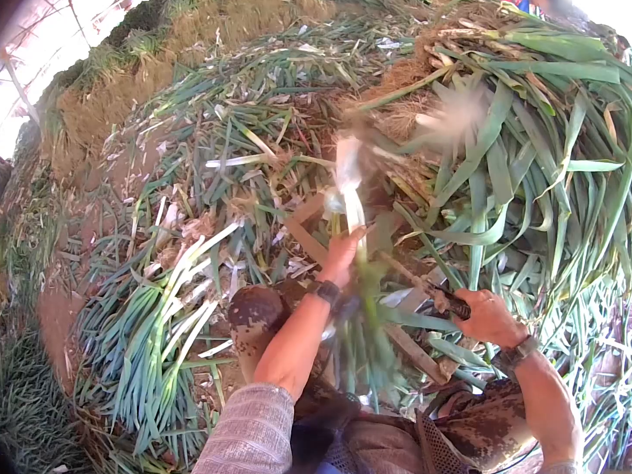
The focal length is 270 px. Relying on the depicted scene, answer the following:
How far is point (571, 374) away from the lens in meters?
0.55

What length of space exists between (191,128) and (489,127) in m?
1.51

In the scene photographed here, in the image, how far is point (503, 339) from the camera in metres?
0.32

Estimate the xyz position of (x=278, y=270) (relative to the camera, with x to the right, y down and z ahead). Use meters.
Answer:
(-0.135, 0.120, 0.955)

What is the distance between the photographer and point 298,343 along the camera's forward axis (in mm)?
386

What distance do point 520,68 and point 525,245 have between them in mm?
395

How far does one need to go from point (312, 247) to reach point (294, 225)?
7.7 centimetres

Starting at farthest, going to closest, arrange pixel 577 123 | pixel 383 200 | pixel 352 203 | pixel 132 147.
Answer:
pixel 132 147 → pixel 383 200 → pixel 352 203 → pixel 577 123

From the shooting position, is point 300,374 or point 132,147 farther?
point 132,147

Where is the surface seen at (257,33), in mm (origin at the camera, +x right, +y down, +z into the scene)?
(-575, -1720, 1751)

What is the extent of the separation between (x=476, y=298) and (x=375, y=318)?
20.3cm

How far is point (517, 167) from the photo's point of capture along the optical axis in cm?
34.7

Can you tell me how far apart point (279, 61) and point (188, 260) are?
48.07 inches

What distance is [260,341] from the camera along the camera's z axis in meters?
0.41

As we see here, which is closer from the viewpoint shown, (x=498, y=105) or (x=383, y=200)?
(x=498, y=105)

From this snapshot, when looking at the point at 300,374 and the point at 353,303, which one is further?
the point at 353,303

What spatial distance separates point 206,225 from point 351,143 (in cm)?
64.7

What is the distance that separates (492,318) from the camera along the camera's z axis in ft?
1.14

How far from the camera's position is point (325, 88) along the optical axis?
131.2 cm

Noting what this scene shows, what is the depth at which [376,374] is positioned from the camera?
30.11 inches

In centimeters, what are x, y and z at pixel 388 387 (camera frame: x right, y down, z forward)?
(22.0, 49.0, 74.5)

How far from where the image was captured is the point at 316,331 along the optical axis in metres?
0.42

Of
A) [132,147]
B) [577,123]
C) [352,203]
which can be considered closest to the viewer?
[577,123]
